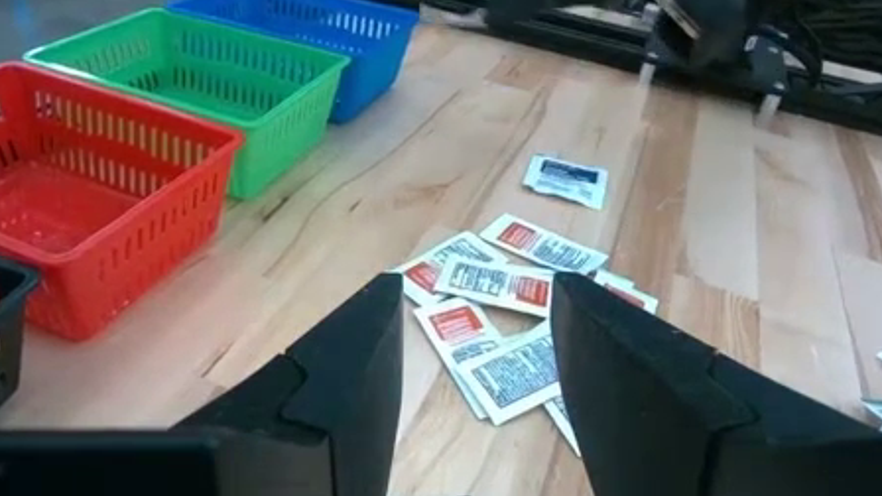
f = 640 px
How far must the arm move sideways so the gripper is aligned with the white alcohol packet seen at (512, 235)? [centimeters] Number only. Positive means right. +3.9
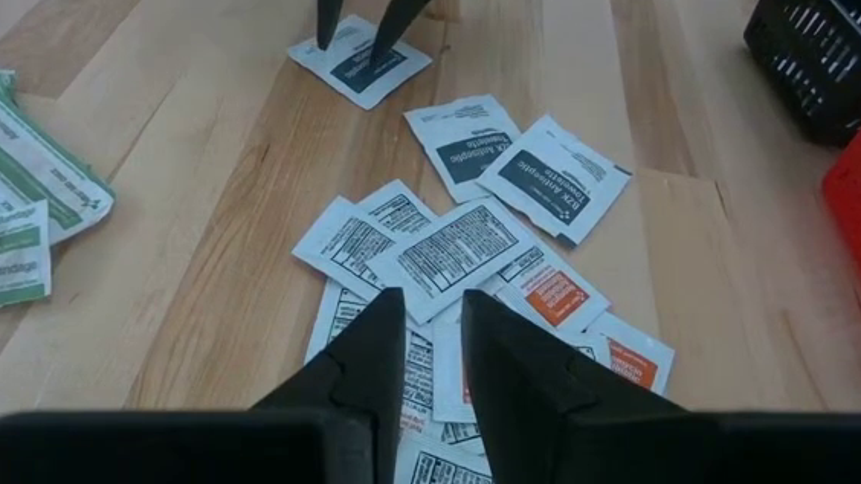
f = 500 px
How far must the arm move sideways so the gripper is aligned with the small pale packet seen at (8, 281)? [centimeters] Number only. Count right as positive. -13.4
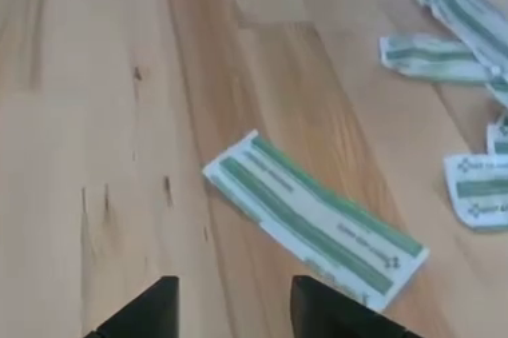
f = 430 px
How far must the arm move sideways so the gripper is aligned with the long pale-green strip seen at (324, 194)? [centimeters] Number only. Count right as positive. +4.3
